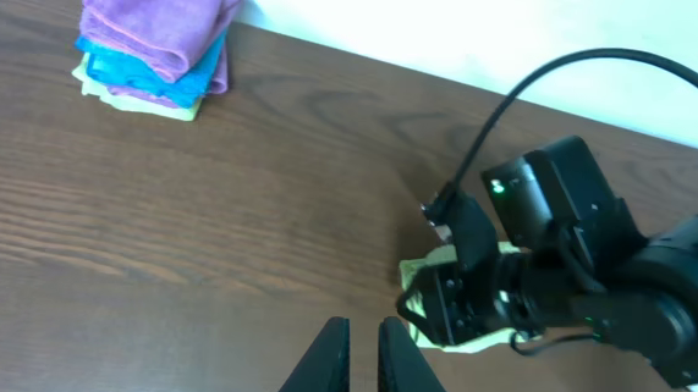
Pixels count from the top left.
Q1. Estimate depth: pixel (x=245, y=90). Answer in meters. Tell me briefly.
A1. 0.511 m.

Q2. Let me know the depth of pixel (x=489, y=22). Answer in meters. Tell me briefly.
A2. Roughly 0.527 m from the viewpoint.

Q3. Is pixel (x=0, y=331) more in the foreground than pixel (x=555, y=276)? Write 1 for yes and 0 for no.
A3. 0

